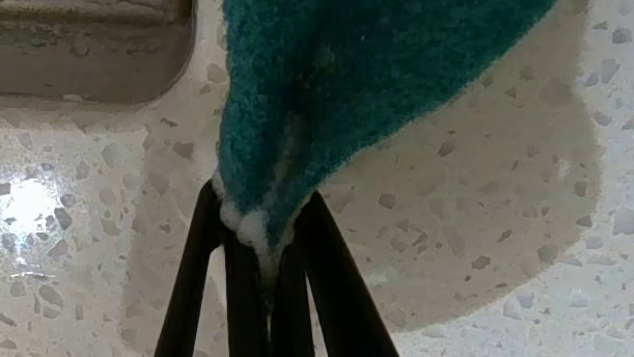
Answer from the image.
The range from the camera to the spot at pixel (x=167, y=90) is 12.6 centimeters.
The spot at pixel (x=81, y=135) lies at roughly 12.5 centimeters from the camera.
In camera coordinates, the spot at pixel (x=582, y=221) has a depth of 14.4 centimeters.
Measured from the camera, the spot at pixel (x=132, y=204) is 12.9 centimeters away.
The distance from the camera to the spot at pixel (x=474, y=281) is 14.4 centimeters.
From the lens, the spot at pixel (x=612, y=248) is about 14.6 centimeters away.
